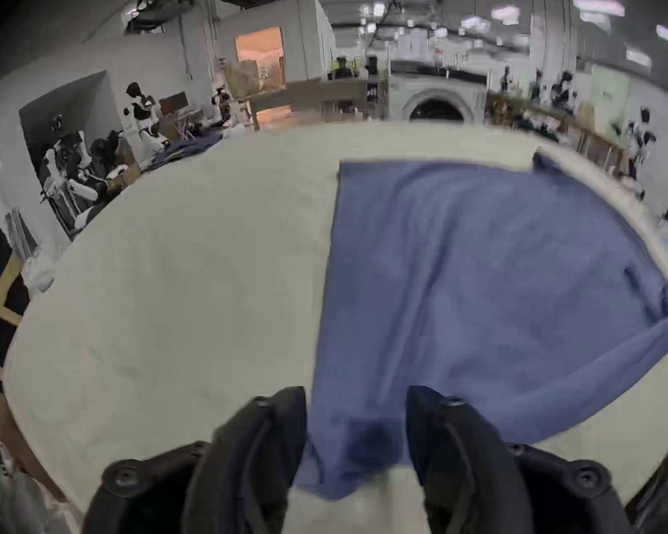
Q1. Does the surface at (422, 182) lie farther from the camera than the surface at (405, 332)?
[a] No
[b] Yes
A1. b

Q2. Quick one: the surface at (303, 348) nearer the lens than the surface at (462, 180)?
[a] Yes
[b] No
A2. a

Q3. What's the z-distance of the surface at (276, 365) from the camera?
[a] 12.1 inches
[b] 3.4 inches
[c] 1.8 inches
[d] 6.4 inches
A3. d

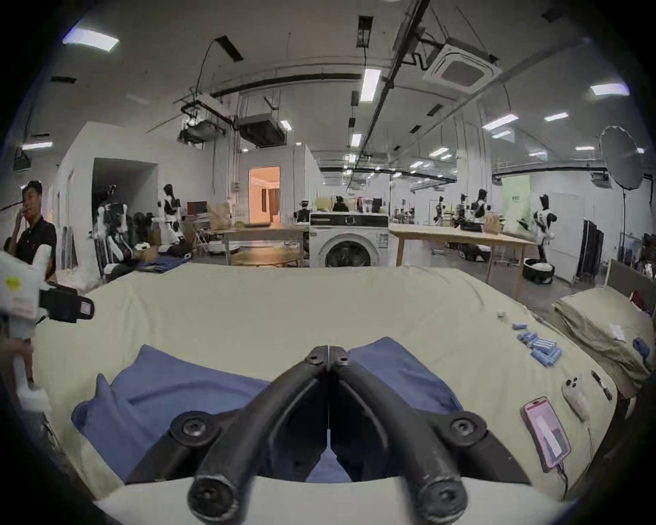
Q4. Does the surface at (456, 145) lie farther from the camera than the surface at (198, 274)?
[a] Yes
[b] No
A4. a

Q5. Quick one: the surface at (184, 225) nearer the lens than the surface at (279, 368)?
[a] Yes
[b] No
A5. b

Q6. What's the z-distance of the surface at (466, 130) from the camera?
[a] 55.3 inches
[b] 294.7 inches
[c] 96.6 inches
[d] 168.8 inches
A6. d

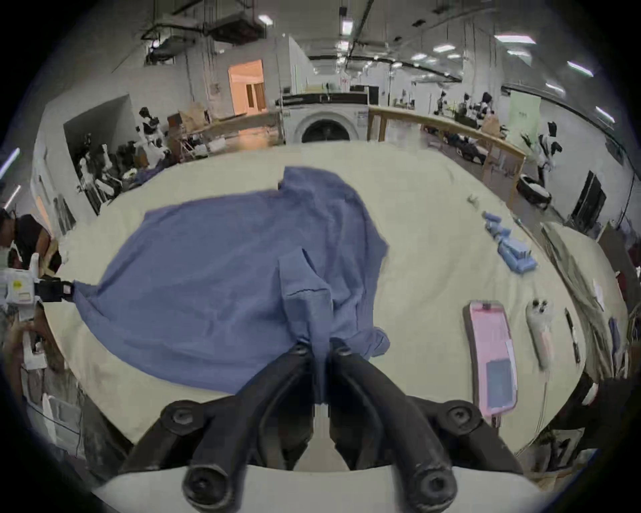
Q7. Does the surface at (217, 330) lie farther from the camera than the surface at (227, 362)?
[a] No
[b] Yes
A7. b

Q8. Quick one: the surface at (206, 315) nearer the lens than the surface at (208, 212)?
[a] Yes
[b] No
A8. a

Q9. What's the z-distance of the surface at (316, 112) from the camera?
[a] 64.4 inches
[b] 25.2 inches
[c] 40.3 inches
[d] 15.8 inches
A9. c

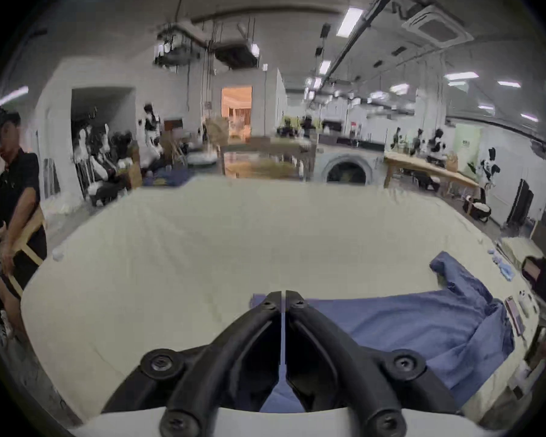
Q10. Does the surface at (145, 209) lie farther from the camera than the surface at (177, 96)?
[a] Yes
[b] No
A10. b

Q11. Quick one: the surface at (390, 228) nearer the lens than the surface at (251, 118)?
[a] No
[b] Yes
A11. b

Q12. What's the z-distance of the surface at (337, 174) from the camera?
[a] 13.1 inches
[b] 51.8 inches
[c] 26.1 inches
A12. b

